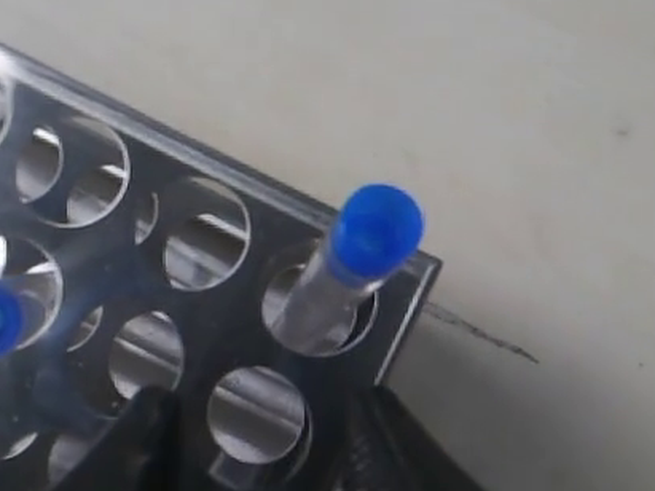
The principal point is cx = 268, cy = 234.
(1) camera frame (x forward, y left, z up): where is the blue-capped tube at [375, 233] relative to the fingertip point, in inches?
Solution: -0.5, -0.6, 1.3
